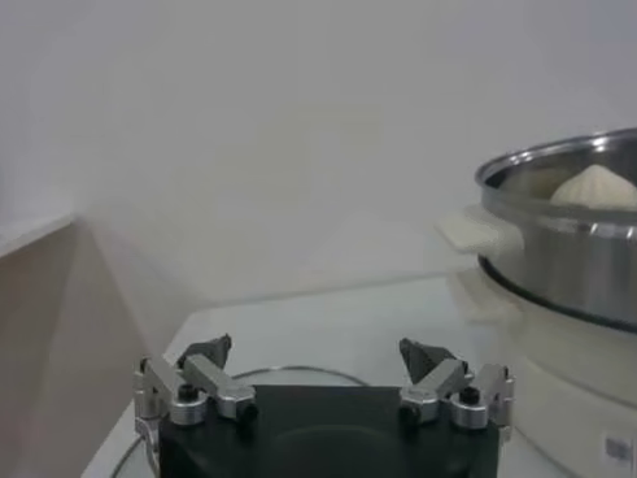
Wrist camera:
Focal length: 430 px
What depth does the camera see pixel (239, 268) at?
about 74.0 centimeters
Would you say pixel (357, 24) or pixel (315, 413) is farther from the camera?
pixel (357, 24)
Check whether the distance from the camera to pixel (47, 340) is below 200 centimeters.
yes
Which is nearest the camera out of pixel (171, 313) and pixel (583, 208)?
pixel (583, 208)
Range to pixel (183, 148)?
about 68.5 centimeters
